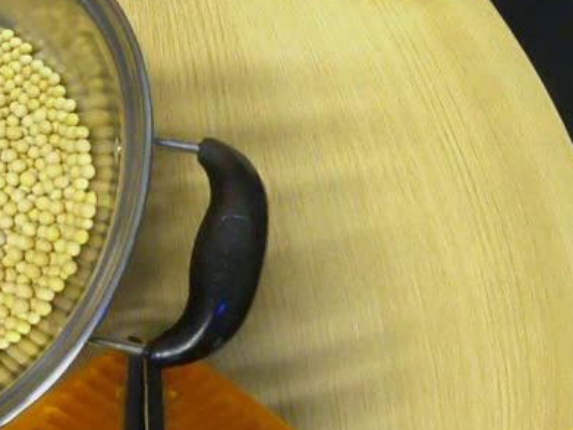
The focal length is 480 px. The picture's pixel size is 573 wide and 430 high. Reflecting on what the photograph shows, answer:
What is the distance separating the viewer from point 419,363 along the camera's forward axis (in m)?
0.202

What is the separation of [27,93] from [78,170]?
53 mm

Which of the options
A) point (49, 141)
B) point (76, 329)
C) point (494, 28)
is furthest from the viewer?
point (494, 28)

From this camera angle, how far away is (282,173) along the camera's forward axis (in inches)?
8.48

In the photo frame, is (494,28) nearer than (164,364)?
No

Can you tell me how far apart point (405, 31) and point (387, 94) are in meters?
0.064

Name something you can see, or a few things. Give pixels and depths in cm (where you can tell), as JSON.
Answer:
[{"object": "curved black handle", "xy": [224, 250]}, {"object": "woodgrain bench", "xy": [415, 194], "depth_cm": 23.2}]

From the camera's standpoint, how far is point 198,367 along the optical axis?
12.9 cm

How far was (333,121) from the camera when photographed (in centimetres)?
23.4

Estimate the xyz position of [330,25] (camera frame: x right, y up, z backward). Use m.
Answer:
(0.032, 0.124, -0.259)

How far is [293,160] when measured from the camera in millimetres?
219

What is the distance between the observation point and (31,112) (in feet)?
0.591

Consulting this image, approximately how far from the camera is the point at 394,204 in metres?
0.226

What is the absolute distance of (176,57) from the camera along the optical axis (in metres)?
0.223

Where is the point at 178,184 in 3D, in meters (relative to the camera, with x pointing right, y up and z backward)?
(-0.047, 0.015, -0.201)

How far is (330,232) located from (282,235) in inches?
0.90

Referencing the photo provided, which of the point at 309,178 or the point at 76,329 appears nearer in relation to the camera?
the point at 76,329

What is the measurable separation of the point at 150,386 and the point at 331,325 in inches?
3.92
